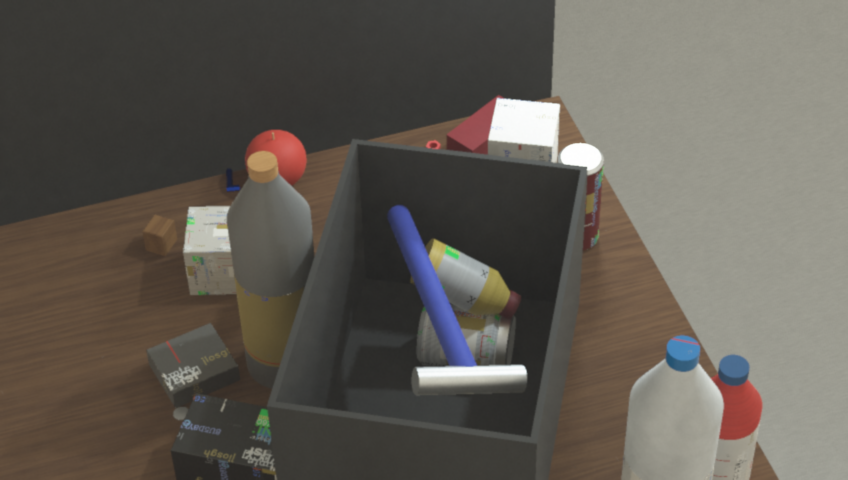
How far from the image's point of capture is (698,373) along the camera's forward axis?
64.55 inches

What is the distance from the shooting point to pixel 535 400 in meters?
1.980

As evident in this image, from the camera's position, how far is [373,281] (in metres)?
2.109

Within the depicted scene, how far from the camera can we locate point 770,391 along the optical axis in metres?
2.971

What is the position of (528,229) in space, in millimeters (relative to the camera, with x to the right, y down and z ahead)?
(117, -12, 2002)

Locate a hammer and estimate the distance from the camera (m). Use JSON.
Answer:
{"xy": [447, 328], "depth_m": 1.797}

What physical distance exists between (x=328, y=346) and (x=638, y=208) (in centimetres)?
143.9

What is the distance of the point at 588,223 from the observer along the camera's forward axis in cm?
210.4

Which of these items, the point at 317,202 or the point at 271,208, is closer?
the point at 271,208

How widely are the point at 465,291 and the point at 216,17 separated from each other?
0.482 m

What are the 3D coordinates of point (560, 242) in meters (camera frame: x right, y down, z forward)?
(0.153, 0.003, 2.007)

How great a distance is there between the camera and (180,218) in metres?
2.193

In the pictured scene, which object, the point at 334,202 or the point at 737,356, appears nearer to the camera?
the point at 737,356

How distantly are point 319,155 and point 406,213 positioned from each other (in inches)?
12.86

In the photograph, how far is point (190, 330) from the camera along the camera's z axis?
2.065 metres

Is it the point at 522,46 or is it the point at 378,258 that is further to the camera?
the point at 522,46

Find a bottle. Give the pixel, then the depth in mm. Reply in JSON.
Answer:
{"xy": [268, 262], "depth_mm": 1851}

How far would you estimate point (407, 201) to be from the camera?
2.006 meters

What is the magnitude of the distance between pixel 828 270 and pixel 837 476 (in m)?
0.452
